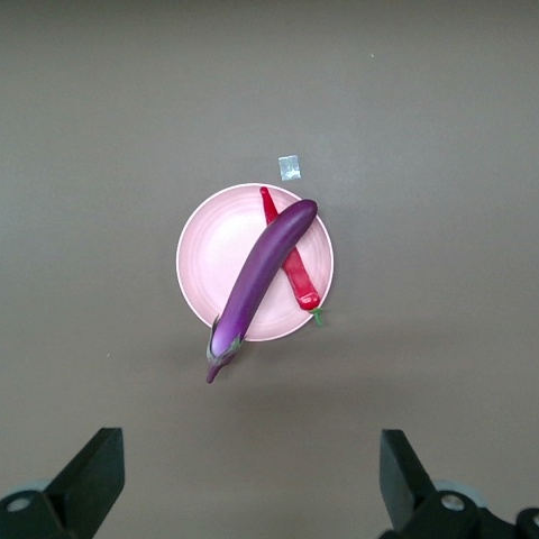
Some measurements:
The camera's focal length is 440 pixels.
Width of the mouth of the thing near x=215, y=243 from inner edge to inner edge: 7.3 inches
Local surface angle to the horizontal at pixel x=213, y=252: 7°
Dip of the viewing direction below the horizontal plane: 84°
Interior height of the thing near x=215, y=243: 0.8 inches
